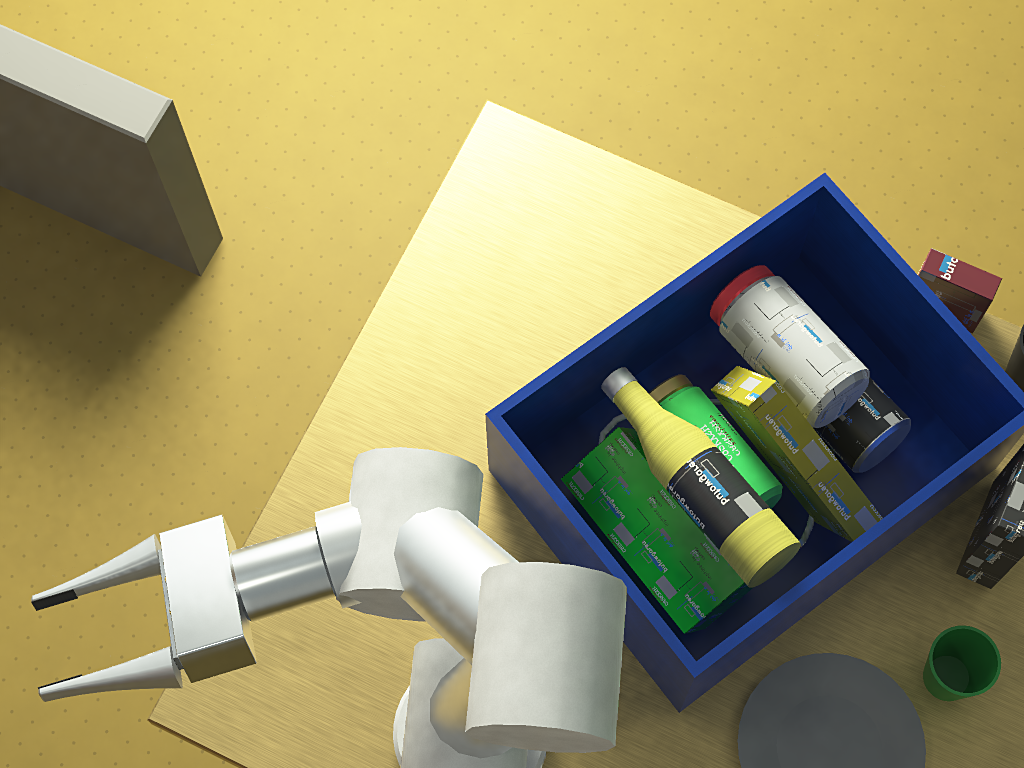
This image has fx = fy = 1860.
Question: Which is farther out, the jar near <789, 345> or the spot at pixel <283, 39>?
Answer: spot at pixel <283, 39>

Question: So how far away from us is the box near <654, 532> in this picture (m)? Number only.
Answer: 1.73

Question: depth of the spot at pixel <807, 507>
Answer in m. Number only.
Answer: 1.79

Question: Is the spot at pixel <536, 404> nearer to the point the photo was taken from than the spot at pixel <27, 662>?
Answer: Yes.

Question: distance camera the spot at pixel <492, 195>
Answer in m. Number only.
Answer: 1.94

